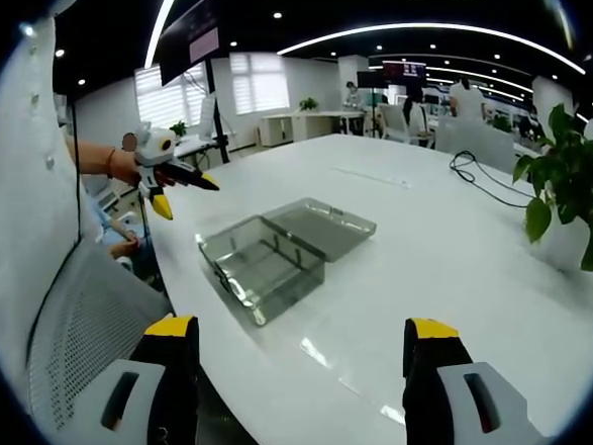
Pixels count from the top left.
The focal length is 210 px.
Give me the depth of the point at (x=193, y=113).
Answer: 407.1 centimetres
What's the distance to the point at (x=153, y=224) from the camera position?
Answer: 48.9 centimetres
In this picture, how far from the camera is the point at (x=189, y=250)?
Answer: 37.1 centimetres
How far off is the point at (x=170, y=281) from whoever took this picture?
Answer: 29.9 centimetres
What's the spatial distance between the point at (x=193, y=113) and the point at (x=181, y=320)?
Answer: 526.5 centimetres
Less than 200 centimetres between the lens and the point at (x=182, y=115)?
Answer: No
